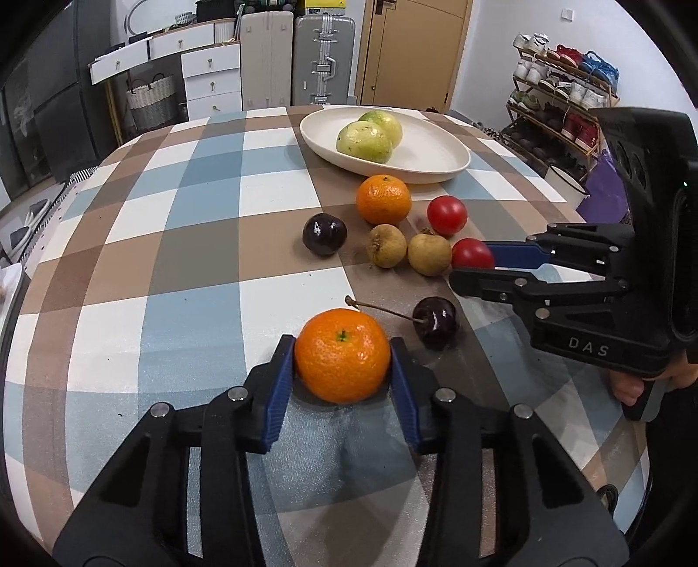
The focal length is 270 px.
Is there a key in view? Nope
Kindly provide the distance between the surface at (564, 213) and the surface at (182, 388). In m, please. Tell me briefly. Roughly 0.448 meters.
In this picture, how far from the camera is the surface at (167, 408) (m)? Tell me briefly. Around 0.062 meters.
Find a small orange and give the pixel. (343, 369)
